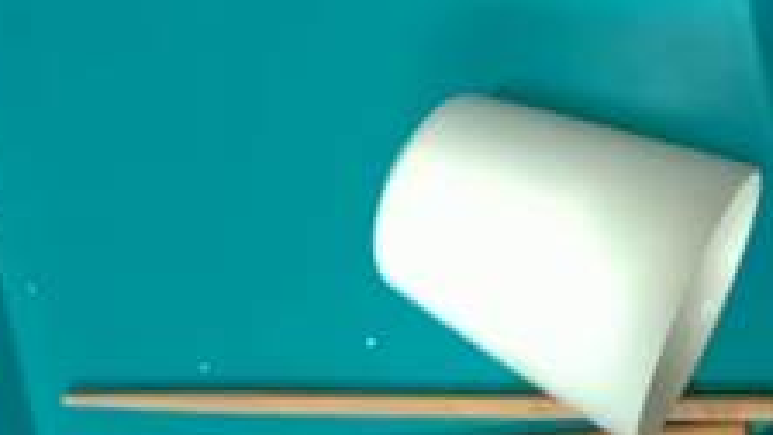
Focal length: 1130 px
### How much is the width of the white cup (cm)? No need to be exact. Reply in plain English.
7 centimetres, roughly.

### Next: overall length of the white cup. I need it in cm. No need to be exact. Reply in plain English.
About 10 centimetres, I think.

